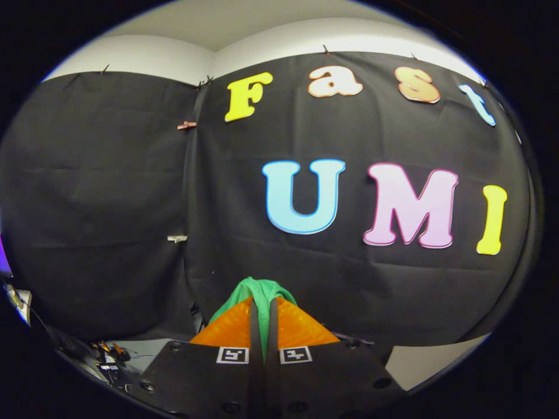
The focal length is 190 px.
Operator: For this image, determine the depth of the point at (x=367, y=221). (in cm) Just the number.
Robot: 61.9
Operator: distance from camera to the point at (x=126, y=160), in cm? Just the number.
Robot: 68.4
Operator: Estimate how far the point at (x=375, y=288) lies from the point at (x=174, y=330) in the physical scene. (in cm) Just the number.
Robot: 124.4
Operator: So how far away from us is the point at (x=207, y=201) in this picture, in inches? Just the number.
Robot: 36.7
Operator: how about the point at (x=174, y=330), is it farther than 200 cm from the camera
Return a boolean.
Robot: false
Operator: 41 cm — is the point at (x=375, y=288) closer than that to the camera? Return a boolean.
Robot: false
